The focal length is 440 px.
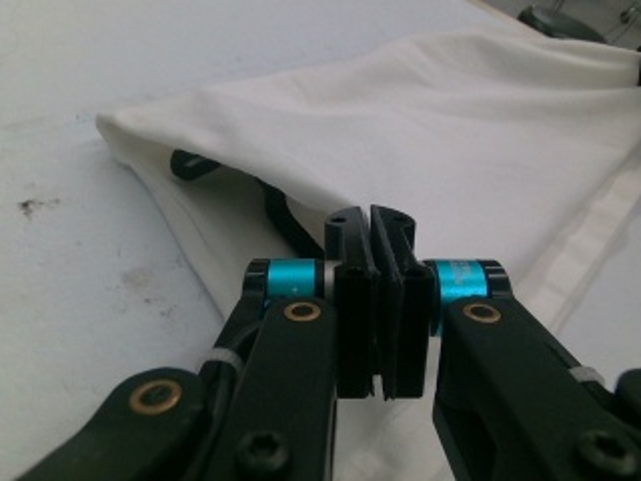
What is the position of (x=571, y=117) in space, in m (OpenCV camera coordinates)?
(0.175, -0.086, 0.298)

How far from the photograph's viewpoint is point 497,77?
1.006ft

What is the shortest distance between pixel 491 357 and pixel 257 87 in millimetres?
207

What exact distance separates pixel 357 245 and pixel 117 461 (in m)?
0.061

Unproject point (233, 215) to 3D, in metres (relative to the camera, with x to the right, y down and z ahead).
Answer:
(-0.035, -0.010, 0.177)

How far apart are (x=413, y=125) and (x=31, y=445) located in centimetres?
22.8

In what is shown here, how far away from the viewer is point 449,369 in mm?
75

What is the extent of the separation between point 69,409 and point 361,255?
0.300ft

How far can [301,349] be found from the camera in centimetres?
6.5

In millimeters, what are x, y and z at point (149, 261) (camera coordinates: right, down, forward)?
(-61, 7, 155)

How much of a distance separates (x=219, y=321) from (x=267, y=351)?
0.281ft

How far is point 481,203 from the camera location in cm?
22.3

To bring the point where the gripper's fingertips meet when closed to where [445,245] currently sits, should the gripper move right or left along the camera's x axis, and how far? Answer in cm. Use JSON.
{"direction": "right", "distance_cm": 4.5}

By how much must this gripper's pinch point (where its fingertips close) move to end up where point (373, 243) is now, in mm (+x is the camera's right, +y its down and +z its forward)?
(1, -7, -12)

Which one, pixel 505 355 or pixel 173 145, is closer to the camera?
pixel 505 355

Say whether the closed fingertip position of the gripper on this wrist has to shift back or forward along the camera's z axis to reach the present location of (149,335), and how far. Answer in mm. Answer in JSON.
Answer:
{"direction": "forward", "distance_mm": 24}

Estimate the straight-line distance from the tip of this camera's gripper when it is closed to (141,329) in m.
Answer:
0.075

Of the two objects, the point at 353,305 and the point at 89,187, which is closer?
the point at 353,305

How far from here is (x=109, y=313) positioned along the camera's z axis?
0.139 meters

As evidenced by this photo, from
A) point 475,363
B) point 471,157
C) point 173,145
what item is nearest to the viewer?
point 475,363

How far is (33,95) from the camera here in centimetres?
20.1

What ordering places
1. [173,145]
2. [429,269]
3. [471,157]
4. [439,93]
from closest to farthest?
[429,269] → [173,145] → [471,157] → [439,93]

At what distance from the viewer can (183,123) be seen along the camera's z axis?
0.597 ft

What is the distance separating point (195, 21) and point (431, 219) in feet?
0.690

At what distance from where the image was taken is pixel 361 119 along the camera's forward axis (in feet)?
0.803

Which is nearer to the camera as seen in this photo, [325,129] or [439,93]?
[325,129]

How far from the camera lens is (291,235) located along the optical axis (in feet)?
0.578
